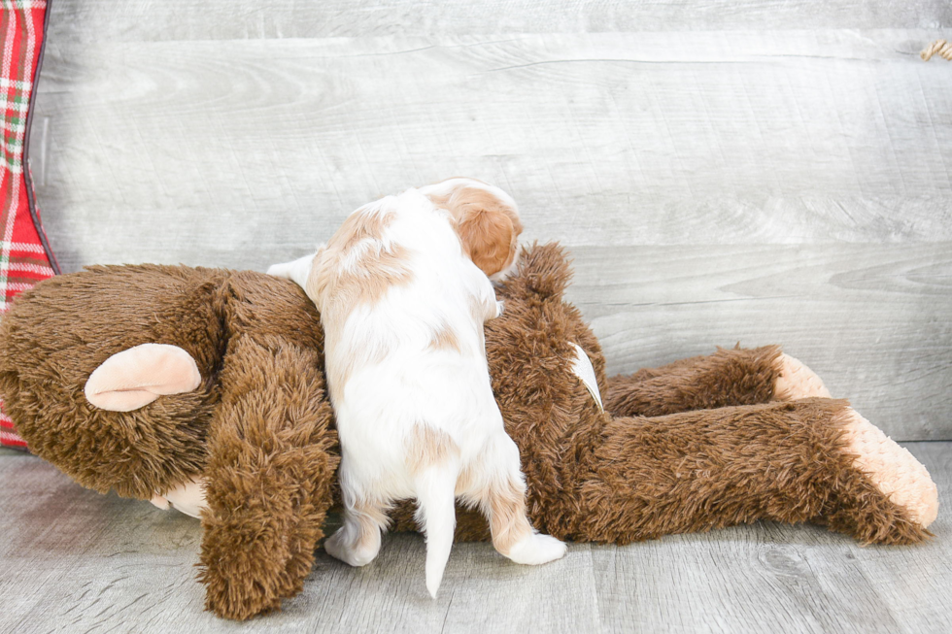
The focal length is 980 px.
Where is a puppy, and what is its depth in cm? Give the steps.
Pixel: (421, 368)
Opposite edges: (406, 193), (435, 595)
Size in pixels = sqrt((435 - 406)^2 + (595 - 193)^2) = 403 px
Actual size: about 27.0 cm
Depth = focal length * actual size / size in pixels = 980 * 27.0 / 403 = 65.7 cm
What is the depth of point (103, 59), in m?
0.837
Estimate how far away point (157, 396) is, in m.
0.656
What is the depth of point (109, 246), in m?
0.865
